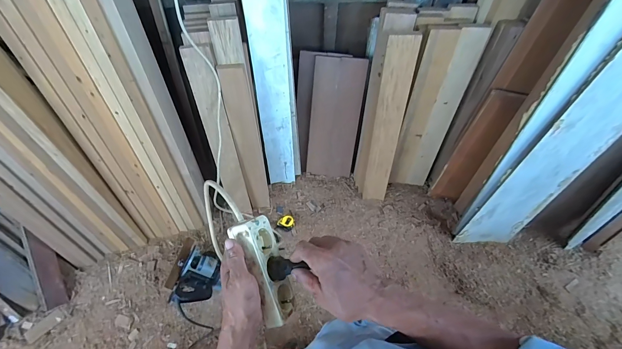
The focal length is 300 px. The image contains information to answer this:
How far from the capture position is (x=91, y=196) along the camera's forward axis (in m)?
1.114

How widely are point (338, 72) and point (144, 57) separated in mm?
729

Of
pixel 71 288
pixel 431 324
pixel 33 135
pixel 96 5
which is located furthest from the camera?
pixel 71 288

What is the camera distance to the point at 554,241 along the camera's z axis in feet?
4.755

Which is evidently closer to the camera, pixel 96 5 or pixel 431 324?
pixel 431 324

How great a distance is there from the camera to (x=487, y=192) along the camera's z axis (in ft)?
3.879

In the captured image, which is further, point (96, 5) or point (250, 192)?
point (250, 192)

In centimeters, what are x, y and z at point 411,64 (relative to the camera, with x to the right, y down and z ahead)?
(33.3, -36.5, 99.1)

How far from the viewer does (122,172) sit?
1103 millimetres

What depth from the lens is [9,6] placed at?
0.705m

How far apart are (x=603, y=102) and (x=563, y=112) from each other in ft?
0.305

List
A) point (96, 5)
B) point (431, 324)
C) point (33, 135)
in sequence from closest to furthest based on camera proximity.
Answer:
point (431, 324) → point (96, 5) → point (33, 135)

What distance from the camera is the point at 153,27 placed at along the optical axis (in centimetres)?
109.2

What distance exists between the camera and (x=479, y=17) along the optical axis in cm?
101.9

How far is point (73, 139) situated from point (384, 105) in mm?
1059

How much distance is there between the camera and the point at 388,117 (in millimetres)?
1128

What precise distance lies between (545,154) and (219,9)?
1223 millimetres

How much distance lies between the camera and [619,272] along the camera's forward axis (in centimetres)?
142.1

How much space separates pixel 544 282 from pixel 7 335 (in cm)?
225.5

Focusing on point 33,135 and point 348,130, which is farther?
point 348,130

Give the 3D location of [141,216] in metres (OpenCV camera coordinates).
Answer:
(-0.722, 0.179, 1.278)

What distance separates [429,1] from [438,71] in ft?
0.808

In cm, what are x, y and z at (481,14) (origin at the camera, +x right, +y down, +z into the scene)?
(57.7, -54.2, 101.3)
